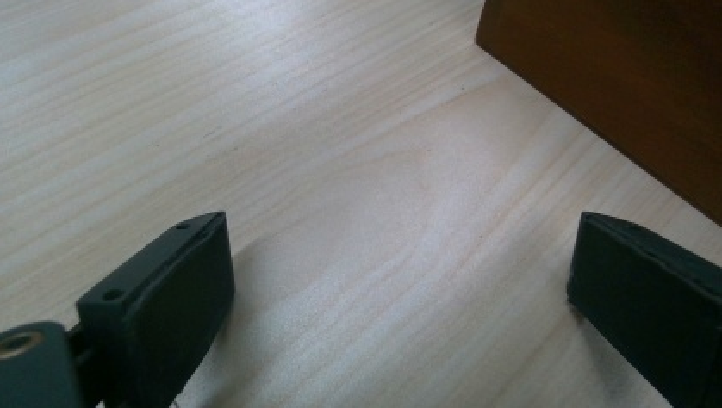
Prompt: At what distance from the camera does pixel (600, 234) appear?
A: 170 mm
B: 80 mm
C: 363 mm
Response: B

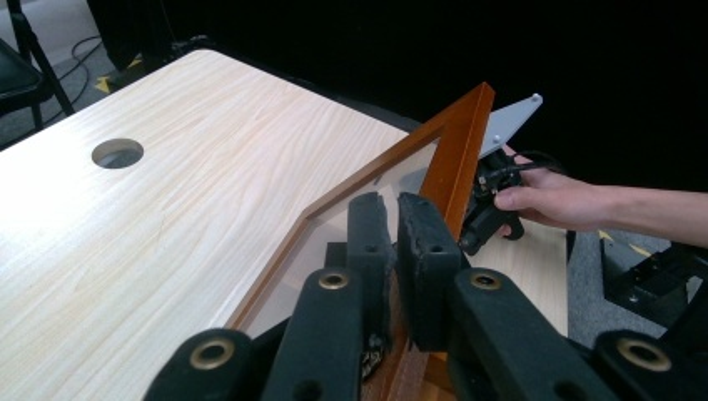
Prompt: At what distance from the camera does pixel (82, 84) appear?
A: 896 mm
B: 2762 mm
C: 1573 mm
Response: C

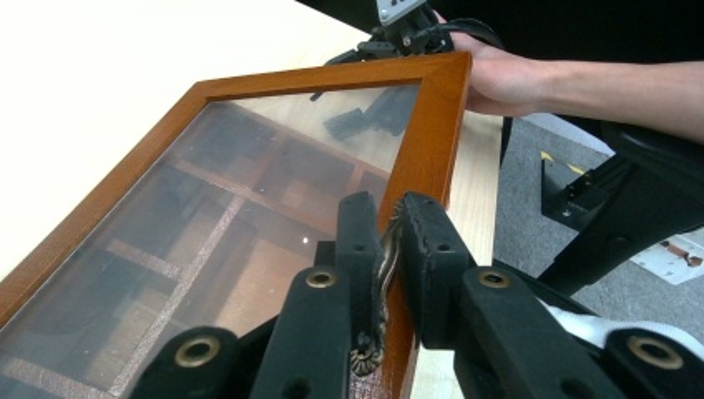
Prompt: At what distance from the camera does pixel (48, 280) appear?
A: 332 mm
B: 61 mm
C: 108 mm
D: 189 mm
Response: D

